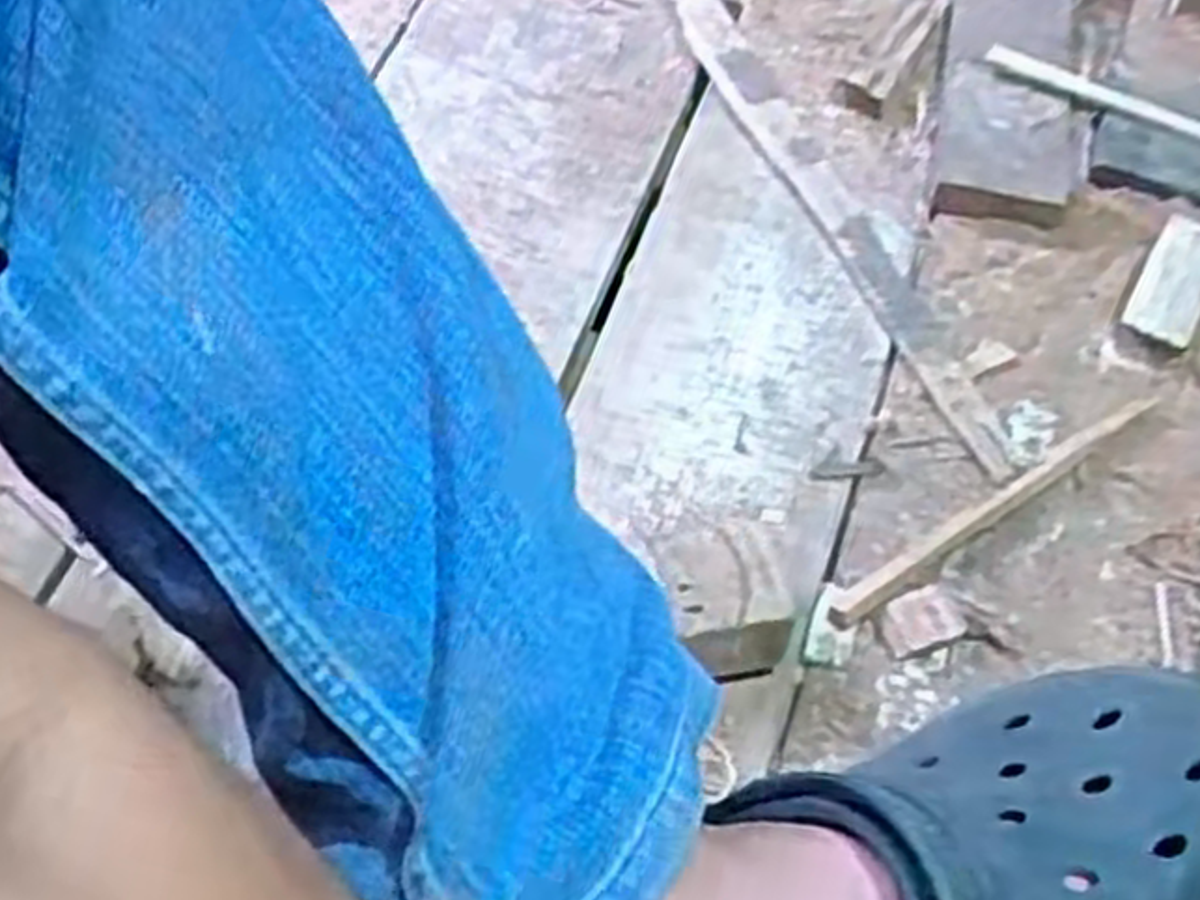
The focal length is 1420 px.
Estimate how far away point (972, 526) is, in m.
0.690
